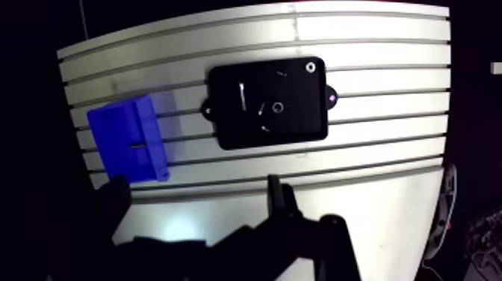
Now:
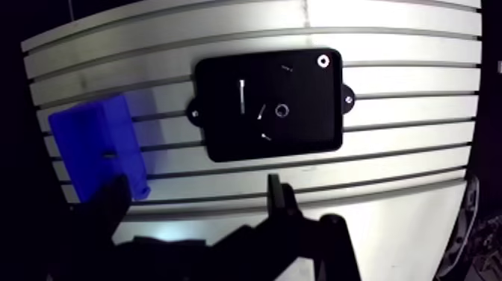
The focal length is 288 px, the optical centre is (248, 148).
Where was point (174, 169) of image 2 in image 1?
[190, 157]
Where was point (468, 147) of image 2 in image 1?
[443, 138]
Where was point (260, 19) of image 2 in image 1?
[259, 34]
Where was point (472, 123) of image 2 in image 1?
[445, 116]
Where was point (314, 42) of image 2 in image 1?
[303, 52]
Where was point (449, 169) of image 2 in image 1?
[427, 157]
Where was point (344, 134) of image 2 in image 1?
[329, 127]
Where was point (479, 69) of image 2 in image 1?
[449, 69]
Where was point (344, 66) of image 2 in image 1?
[328, 70]
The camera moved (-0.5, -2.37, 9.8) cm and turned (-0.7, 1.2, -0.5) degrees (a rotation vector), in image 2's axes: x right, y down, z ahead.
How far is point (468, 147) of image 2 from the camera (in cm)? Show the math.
Same point in image 1: (443, 138)
Lens distortion: too large to triangulate
Depth by eye ≈ 43.0 cm
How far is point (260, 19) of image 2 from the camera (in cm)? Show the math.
Same point in image 1: (259, 34)
Lens distortion: too large to triangulate
Depth by eye ≈ 35.8 cm
